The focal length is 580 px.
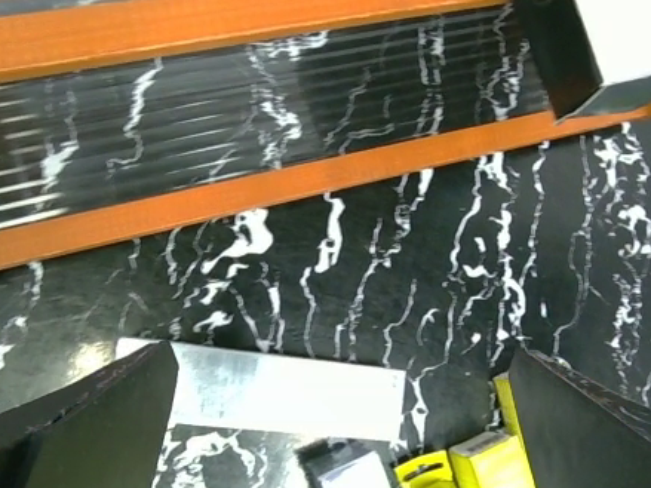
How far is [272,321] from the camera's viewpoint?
0.377 m

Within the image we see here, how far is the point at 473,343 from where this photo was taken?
40.5 cm

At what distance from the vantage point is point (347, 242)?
1.303ft

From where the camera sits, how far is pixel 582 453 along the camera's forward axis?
0.330ft

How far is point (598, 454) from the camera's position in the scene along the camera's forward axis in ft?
0.308

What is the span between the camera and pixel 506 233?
0.425 meters

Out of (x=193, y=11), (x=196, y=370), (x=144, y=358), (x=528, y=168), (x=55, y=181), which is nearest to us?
(x=144, y=358)

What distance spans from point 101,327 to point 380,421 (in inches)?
7.04

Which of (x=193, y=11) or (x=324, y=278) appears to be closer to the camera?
(x=193, y=11)

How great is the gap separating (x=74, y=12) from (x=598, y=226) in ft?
1.258

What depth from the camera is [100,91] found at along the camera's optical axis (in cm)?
37.8

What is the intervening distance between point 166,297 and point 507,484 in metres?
0.249

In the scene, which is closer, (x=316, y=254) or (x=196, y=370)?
(x=196, y=370)

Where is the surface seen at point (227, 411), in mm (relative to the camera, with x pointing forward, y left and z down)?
(325, 56, 95)

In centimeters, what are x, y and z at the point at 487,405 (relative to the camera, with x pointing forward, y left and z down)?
(39.9, -11.5, 11.5)

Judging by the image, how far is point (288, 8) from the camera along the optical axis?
0.241 metres

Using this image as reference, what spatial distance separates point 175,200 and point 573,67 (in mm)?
230

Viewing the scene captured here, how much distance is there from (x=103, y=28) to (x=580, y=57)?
183 millimetres

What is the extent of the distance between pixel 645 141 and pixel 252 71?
12.59 inches

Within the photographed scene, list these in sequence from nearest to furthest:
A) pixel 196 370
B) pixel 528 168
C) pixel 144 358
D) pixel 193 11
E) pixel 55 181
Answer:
pixel 144 358 → pixel 193 11 → pixel 196 370 → pixel 55 181 → pixel 528 168

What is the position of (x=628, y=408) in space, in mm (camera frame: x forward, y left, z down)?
(98, -54, 29)

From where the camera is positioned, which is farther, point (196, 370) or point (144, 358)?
point (196, 370)

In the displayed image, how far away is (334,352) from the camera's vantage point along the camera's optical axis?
382 mm
